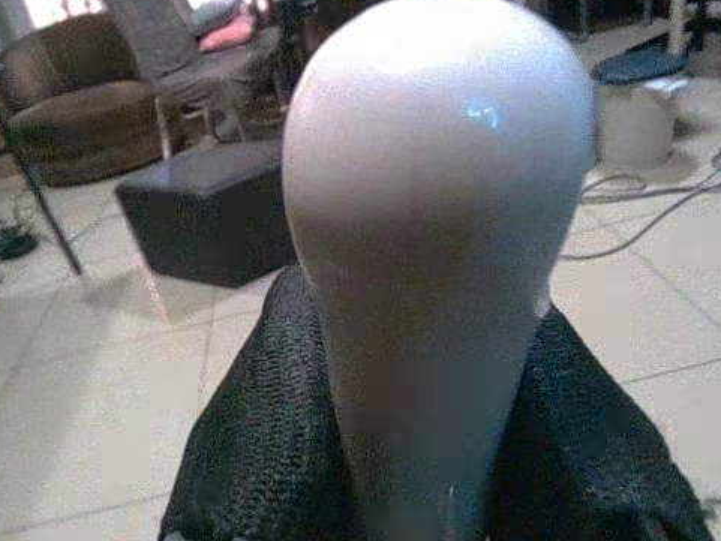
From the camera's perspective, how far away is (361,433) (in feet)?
0.197

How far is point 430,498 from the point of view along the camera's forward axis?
0.211 feet

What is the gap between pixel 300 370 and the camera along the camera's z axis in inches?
2.49

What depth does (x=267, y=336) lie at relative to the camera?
0.068m

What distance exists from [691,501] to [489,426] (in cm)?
2.0

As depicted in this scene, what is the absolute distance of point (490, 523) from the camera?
7.1 centimetres

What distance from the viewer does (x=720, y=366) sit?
106.7cm

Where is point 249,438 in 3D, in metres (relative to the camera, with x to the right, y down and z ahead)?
(-0.011, 0.016, 0.060)

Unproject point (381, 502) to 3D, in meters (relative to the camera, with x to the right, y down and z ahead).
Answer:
(0.002, 0.024, 0.066)

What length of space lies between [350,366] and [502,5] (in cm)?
3.7

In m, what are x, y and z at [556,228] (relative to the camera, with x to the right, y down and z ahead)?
(0.019, -0.004, 0.059)

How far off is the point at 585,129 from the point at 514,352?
0.075 feet

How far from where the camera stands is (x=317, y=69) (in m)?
0.060

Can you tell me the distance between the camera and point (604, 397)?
0.064 meters

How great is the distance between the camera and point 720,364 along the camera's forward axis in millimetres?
1067

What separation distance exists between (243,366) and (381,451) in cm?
2.1
